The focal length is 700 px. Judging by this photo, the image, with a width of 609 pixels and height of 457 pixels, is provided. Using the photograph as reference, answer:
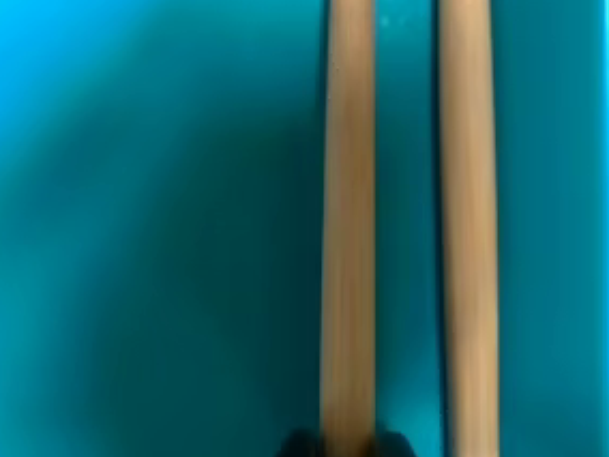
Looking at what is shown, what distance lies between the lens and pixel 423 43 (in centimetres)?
9.0

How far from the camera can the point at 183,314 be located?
99mm

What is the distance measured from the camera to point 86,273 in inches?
3.85

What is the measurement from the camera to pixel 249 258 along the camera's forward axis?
9.7cm

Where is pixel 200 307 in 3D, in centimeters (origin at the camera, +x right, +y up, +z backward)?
(-1.4, -1.1, -9.8)

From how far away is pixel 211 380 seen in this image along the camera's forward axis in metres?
0.100

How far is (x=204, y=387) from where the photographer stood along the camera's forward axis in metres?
0.100

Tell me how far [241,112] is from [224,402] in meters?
0.041

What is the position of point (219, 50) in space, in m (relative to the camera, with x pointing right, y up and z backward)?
(-0.011, 0.023, -0.092)

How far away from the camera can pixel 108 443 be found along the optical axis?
0.101m

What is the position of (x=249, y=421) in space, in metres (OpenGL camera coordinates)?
(-0.008, -0.028, -0.100)

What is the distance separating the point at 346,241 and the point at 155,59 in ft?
0.114

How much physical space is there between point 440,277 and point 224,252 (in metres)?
0.030

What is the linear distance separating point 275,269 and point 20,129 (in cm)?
3.9

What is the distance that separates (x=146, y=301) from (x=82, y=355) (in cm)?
1.2

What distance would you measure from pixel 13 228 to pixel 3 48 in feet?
0.078

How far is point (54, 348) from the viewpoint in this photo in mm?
100

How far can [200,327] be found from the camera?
9.9cm
